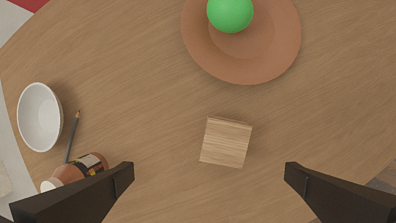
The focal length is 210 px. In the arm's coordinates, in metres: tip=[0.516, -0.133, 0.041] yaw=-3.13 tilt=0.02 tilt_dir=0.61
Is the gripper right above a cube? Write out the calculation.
Cube: pixel (225, 142)
Going straight down, the gripper lands at: (208, 146)
Gap right in the image ~ 0.018 m
Gap up in the image ~ 0.005 m
Image right, in the arm's axes = (cos(yaw), sin(yaw)) = (cos(-3.13), sin(-3.13)) = (-1.000, -0.012)
Image up, in the arm's axes = (-sin(yaw), cos(yaw)) = (0.012, -1.000)
Move = gap right * image right + gap up * image up = 0.018 * (-1.000, -0.012) + 0.005 * (0.012, -1.000) = (-0.018, -0.005) m
New position = tip + move = (0.516, -0.133) + (-0.018, -0.005) = (0.498, -0.138) m
Distance to move = sqrt((-0.018)**2 + (-0.005)**2) = 0.019 m
Lined up (within 0.02 m)? 0.019 < 0.02, so yes
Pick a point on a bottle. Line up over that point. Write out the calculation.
Bottle: pixel (76, 170)
Going straight down, the gripper lands at: (208, 146)
Gap right in the image ~ -0.153 m
Gap up in the image ~ -0.031 m
Image right, in the arm's axes = (cos(yaw), sin(yaw)) = (cos(-3.13), sin(-3.13)) = (-1.000, -0.012)
Image up, in the arm's axes = (-sin(yaw), cos(yaw)) = (0.012, -1.000)
Move = gap right * image right + gap up * image up = -0.153 * (-1.000, -0.012) + (-0.031) * (0.012, -1.000) = (0.153, 0.033) m
New position = tip + move = (0.516, -0.133) + (0.153, 0.033) = (0.669, -0.100) m
Distance to move = sqrt(0.153**2 + 0.033**2) = 0.157 m
Lined up to begin with (within 0.02 m)? 0.157 >= 0.02, so no
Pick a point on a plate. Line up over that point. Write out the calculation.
Plate: pixel (246, 46)
Going straight down, the gripper lands at: (208, 146)
Gap right in the image ~ 0.050 m
Gap up in the image ~ 0.121 m
Image right, in the arm's axes = (cos(yaw), sin(yaw)) = (cos(-3.13), sin(-3.13)) = (-1.000, -0.012)
Image up, in the arm's axes = (-sin(yaw), cos(yaw)) = (0.012, -1.000)
Move = gap right * image right + gap up * image up = 0.050 * (-1.000, -0.012) + 0.121 * (0.012, -1.000) = (-0.049, -0.122) m
New position = tip + move = (0.516, -0.133) + (-0.049, -0.122) = (0.467, -0.255) m
Distance to move = sqrt((-0.049)**2 + (-0.122)**2) = 0.131 m
Lined up to begin with (within 0.02 m)? 0.131 >= 0.02, so no
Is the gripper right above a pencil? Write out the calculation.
Pencil: pixel (71, 137)
Going straight down, the gripper lands at: (208, 146)
Gap right in the image ~ -0.205 m
Gap up in the image ~ -0.005 m (measured in the arm's xy plane; from this camera angle, the point appears above the landing spot)
Image right, in the arm's axes = (cos(yaw), sin(yaw)) = (cos(-3.13), sin(-3.13)) = (-1.000, -0.012)
Image up, in the arm's axes = (-sin(yaw), cos(yaw)) = (0.012, -1.000)
Move = gap right * image right + gap up * image up = -0.205 * (-1.000, -0.012) + (-0.005) * (0.012, -1.000) = (0.205, 0.007) m
New position = tip + move = (0.516, -0.133) + (0.205, 0.007) = (0.721, -0.126) m
Distance to move = sqrt(0.205**2 + 0.007**2) = 0.205 m
Lined up (within 0.02 m)? 0.205 >= 0.02, so no
